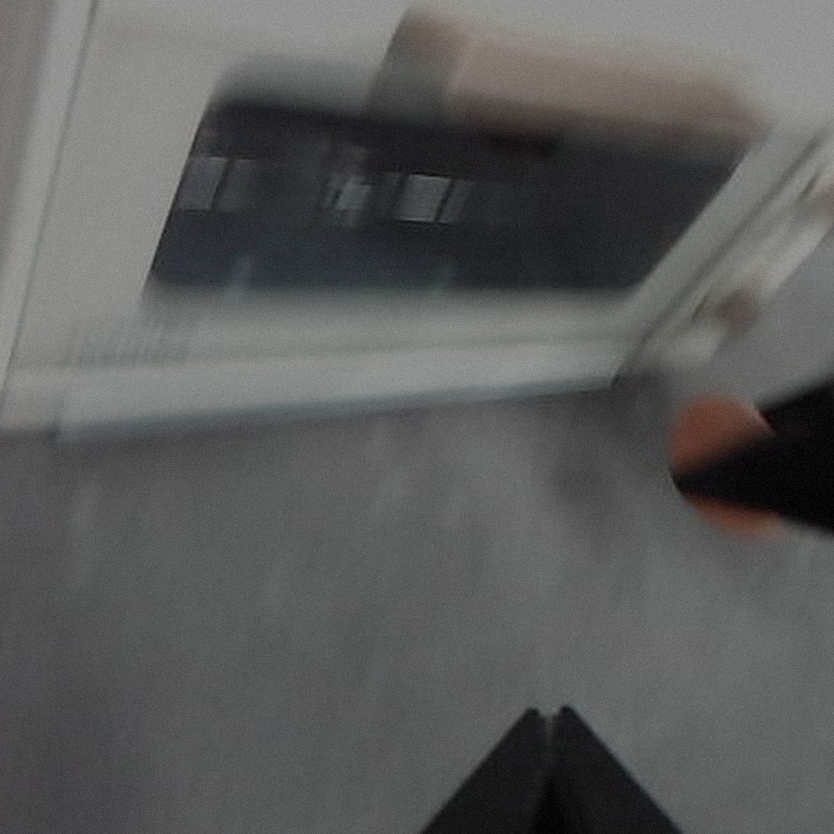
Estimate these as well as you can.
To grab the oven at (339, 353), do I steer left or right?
left

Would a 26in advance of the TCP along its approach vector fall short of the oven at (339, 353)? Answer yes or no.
no

